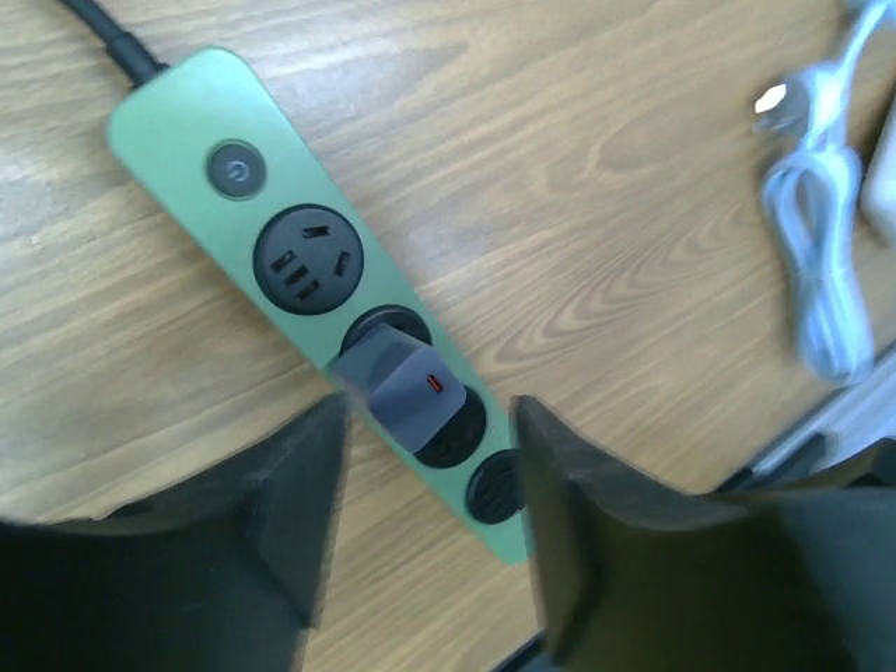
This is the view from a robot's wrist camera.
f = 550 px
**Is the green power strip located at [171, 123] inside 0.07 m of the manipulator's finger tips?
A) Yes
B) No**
B

